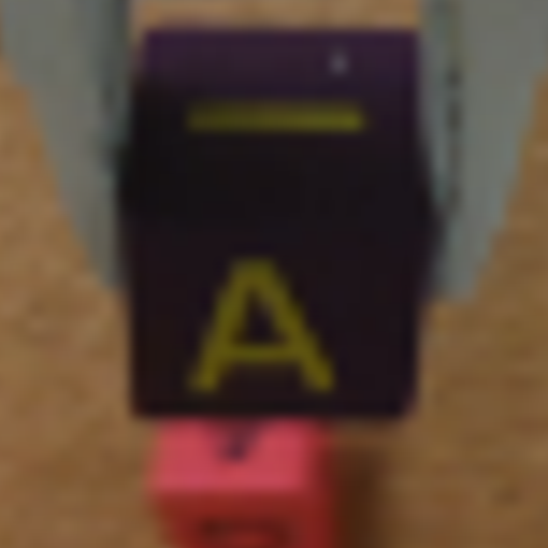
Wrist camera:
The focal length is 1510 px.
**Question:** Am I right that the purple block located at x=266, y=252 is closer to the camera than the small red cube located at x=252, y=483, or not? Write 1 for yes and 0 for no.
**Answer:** 1

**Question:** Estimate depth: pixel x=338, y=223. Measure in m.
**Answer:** 0.167 meters or so.

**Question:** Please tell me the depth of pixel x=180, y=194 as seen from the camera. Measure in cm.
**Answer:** About 16.9 centimeters from the camera.

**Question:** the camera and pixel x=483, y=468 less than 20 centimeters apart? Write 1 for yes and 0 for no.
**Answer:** 0

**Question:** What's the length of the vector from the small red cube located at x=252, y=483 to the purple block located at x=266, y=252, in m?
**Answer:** I get 0.160 meters.

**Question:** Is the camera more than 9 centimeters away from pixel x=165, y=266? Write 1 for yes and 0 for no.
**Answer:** 1

